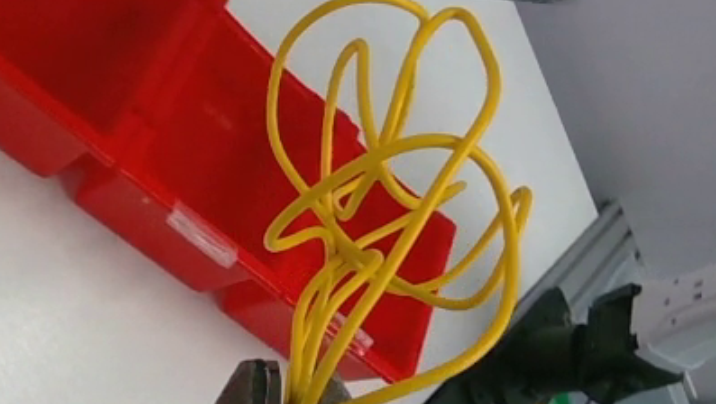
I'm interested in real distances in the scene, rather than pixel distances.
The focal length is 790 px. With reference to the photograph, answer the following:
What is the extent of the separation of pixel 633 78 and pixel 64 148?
2.184 ft

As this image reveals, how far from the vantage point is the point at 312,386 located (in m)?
0.120

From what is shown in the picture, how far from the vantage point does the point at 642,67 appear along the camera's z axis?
874mm

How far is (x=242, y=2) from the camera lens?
59.0 centimetres

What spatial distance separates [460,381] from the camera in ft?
2.216

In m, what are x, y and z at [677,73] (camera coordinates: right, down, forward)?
(0.332, -0.132, 0.858)

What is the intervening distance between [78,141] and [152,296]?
0.129m

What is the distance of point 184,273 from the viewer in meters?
0.475

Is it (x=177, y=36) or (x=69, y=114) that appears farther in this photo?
(x=177, y=36)

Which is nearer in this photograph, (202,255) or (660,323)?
(202,255)

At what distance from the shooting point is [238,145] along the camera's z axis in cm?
55.1

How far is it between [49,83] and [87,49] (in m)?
0.039

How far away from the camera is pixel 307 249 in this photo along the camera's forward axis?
476mm

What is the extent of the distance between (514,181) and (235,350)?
398 mm

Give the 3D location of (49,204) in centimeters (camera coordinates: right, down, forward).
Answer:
(-17.8, 0.2, 44.1)

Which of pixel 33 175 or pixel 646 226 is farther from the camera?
pixel 646 226

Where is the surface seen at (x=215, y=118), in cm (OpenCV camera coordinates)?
(-9.9, -5.7, 54.2)

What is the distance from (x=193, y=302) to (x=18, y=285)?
0.115 metres

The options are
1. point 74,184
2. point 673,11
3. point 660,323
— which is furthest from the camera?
point 673,11

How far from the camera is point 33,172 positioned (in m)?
0.436

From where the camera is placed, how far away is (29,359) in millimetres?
409

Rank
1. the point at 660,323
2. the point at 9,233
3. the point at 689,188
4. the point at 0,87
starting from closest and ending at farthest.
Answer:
the point at 0,87 → the point at 9,233 → the point at 660,323 → the point at 689,188

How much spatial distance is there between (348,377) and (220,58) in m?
0.233
